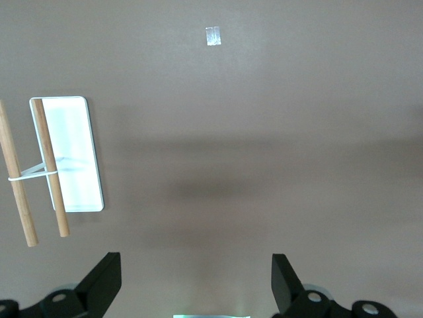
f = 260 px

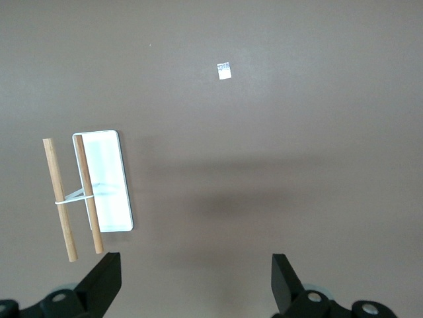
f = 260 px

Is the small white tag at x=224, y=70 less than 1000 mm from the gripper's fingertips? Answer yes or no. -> Yes
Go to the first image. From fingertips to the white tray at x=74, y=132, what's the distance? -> Roughly 447 mm
